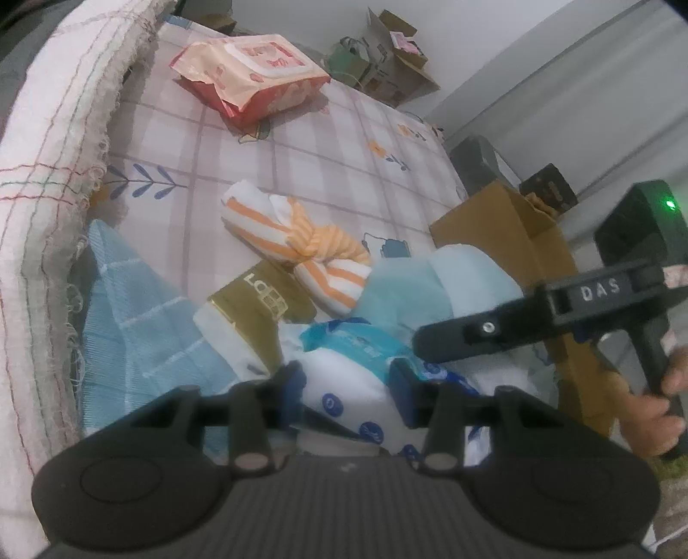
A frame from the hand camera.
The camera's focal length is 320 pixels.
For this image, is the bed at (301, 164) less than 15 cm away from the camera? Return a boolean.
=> False
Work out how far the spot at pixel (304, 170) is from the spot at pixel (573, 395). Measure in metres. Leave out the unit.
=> 0.364
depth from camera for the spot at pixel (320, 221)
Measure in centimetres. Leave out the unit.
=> 29.5
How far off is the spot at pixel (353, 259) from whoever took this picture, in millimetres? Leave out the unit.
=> 245
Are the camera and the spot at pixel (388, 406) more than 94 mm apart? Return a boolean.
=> True
